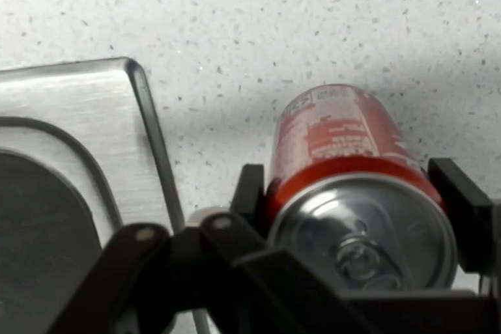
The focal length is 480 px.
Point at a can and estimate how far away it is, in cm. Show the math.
Position in the image: (356, 217)
Opposite edges: (268, 187), (432, 187)
Span in the image = 432 - 268 = 164 px
Real span ≈ 4.6 cm
Depth = focal length · real span / span in the image = 480 · 4.6 / 164 = 13.5 cm
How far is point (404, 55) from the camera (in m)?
0.226
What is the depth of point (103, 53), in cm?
22.8
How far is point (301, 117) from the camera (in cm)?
17.4
